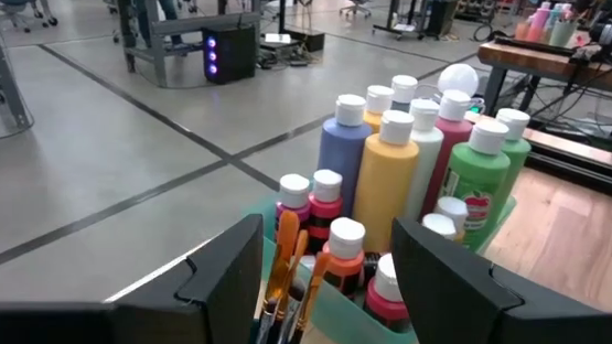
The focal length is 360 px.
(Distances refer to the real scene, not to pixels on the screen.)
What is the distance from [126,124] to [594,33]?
104.90 inches

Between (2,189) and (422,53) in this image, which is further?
(422,53)

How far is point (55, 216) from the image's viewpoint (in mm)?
1677

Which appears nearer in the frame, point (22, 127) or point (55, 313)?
point (55, 313)

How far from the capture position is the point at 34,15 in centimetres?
500.2

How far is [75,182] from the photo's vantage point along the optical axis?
1920 mm

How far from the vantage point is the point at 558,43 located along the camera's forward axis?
1.46 m

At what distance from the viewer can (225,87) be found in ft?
11.21

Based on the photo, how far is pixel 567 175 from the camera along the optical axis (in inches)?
22.73

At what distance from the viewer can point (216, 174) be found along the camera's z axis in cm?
211.4

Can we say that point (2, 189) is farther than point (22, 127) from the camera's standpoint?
No

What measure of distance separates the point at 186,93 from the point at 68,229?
1.88 metres

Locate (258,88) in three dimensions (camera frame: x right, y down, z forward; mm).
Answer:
(-460, -803, 3448)

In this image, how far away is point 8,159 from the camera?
2067mm

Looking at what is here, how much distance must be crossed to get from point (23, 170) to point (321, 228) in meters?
2.31

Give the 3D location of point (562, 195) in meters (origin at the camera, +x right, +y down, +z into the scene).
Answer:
(0.381, 0.035, 0.535)

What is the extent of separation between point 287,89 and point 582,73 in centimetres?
251.3

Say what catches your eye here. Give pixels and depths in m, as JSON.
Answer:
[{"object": "orange-tipped brushes", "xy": [281, 276], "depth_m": 0.185}]
